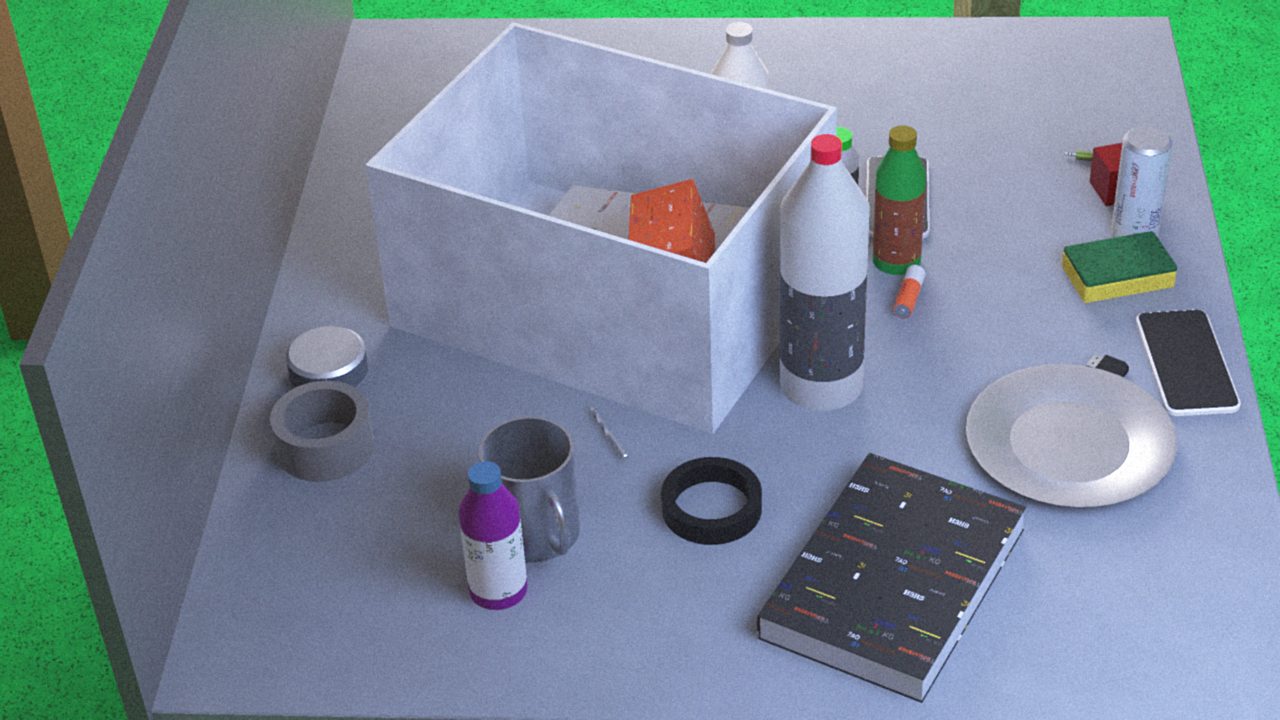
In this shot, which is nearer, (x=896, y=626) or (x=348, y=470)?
(x=896, y=626)

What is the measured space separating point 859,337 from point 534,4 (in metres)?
2.119

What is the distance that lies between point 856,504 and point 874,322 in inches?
12.42

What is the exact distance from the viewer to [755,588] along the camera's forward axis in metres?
2.075

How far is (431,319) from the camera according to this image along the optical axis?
7.706 feet

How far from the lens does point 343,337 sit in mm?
2325

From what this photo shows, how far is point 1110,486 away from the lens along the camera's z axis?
7.036 feet

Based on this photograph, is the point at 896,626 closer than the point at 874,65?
Yes

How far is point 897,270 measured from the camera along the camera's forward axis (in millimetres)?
2418

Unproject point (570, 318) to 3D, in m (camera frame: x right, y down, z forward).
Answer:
(-0.072, -0.043, 2.237)

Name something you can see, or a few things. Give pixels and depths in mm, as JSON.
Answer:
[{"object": "can", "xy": [327, 357], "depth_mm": 2302}, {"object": "bottle", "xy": [899, 204], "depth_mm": 2357}]

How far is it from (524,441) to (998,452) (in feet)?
1.576

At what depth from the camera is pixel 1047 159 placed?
2.574 m

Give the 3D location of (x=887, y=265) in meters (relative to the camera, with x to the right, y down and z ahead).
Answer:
(0.277, -0.106, 2.417)

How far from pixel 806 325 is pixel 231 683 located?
2.189 feet

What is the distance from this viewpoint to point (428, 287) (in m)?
2.318

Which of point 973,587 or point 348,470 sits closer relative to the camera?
point 973,587

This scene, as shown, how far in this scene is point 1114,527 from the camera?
83.34 inches
